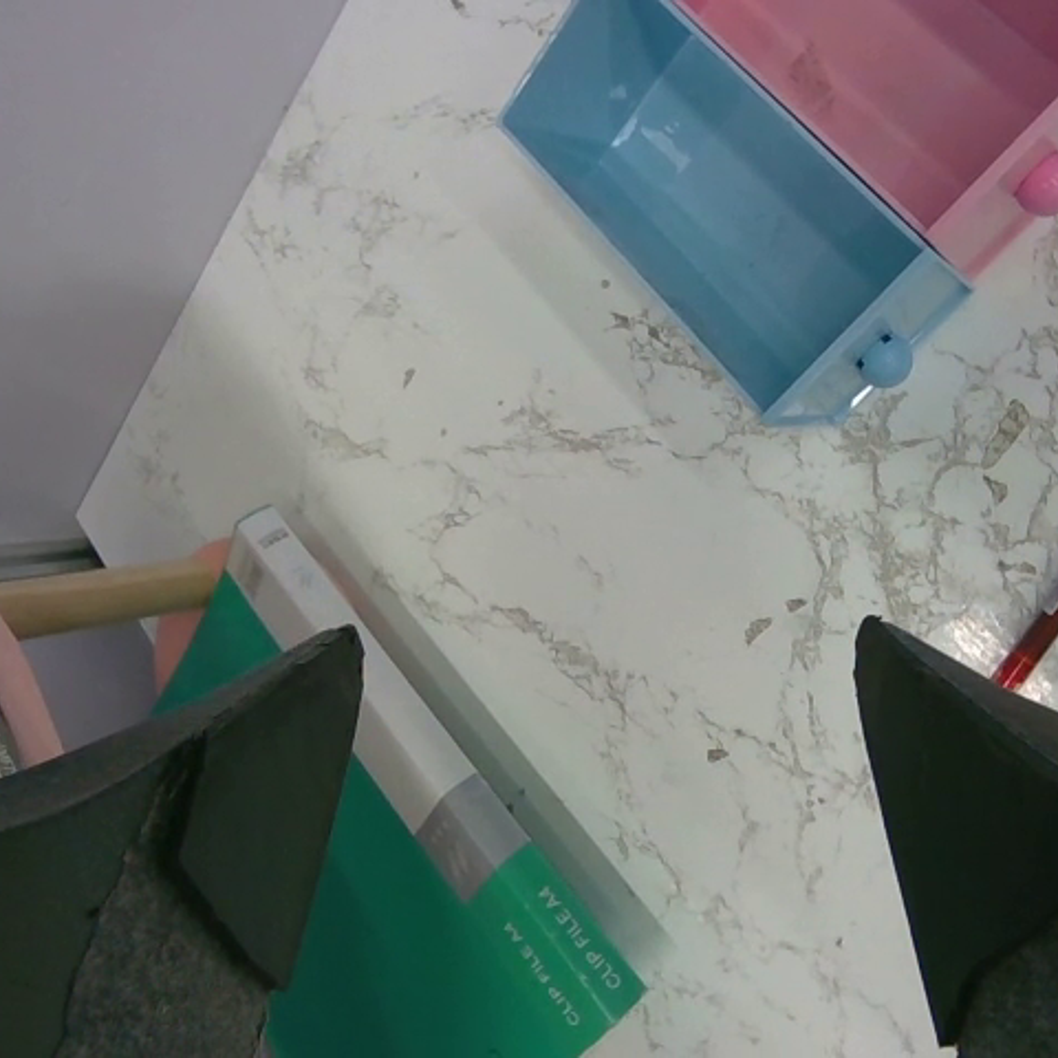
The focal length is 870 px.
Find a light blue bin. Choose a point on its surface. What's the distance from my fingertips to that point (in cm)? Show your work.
Where the fingertips would meet: pixel (604, 640), depth: about 14.9 cm
Light blue bin: pixel (794, 276), depth: about 35.1 cm
Forward = object depth - fingertip depth = 35.1 - 14.9 = 20.2 cm
Right of the fingertips: about 7.5 cm
Down from the fingertips: about -12.2 cm
Straight-line distance = sqrt(forward^2 + right^2 + down^2) = sqrt(20.2^2 + 7.5^2 + (-12.2)^2) = 24.8 cm
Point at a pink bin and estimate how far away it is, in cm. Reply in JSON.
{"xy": [970, 109], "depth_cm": 31.4}
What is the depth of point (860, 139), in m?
0.334
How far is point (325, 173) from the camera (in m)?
0.479
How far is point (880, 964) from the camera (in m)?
0.360
